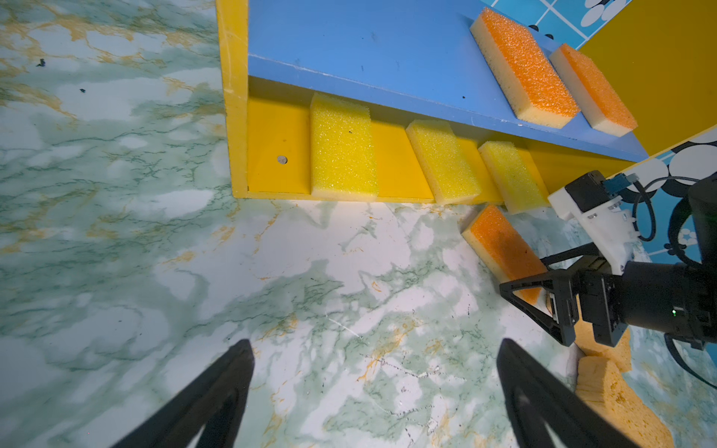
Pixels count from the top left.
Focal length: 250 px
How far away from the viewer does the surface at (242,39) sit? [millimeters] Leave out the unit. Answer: 118
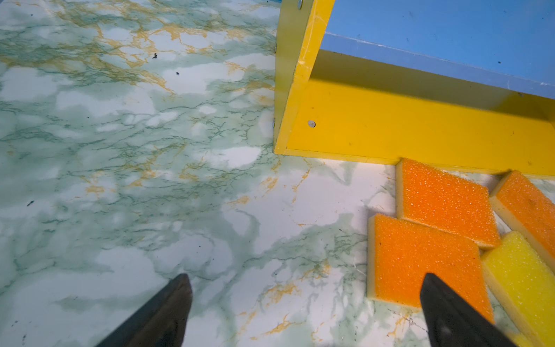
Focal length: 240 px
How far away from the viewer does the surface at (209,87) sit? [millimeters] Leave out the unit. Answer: 291
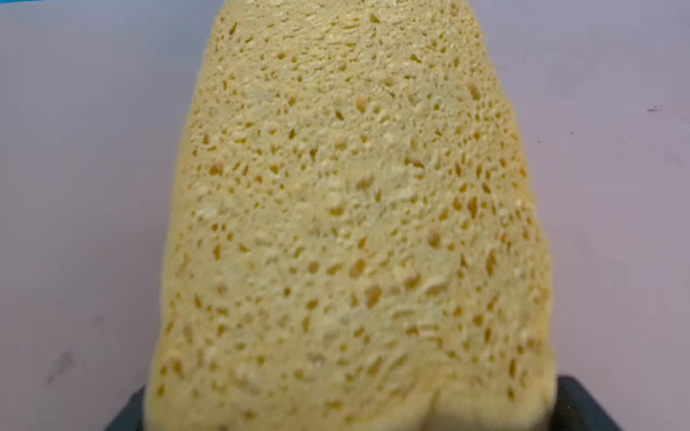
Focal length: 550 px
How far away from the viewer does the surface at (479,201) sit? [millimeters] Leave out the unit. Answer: 97
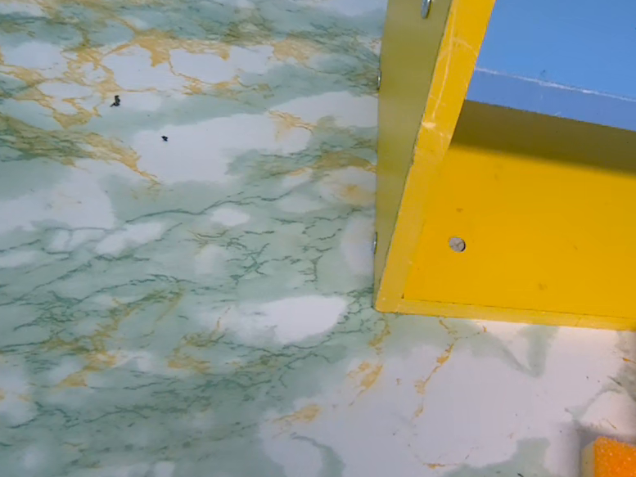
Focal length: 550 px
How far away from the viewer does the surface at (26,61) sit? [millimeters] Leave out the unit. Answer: 370
